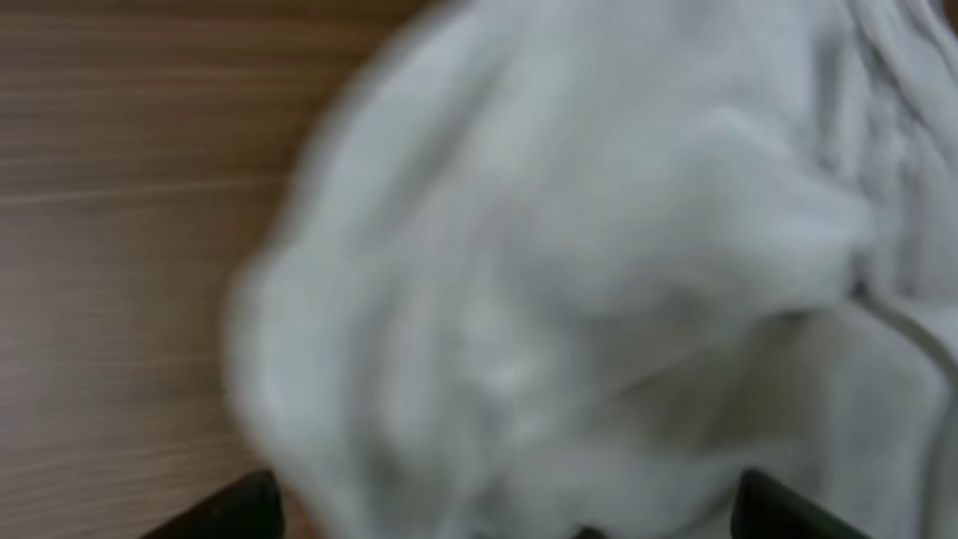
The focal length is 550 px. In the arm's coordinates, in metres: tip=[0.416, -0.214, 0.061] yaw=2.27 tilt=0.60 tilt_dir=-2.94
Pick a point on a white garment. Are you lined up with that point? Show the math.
White garment: pixel (633, 277)
Spot straight below the gripper: (436, 433)
Offset right in the image ≈ 0.062 m
Offset up in the image ≈ 0.049 m
Image right, in the arm's axes = (cos(yaw), sin(yaw)) = (cos(2.27), sin(2.27)) = (-0.644, 0.765)
Image up, in the arm's axes = (-sin(yaw), cos(yaw)) = (-0.765, -0.644)
Move = offset right × image right + offset up × image up = 0.062 × (-0.644, 0.765) + 0.049 × (-0.765, -0.644) = (-0.077, 0.016) m
Target = tip + move = (0.416, -0.214) + (-0.077, 0.016) = (0.339, -0.198) m
Distance to move = √((-0.077)² + 0.016²) = 0.079 m
Lined up (within 0.02 m)? 0.079 ≥ 0.02, so no
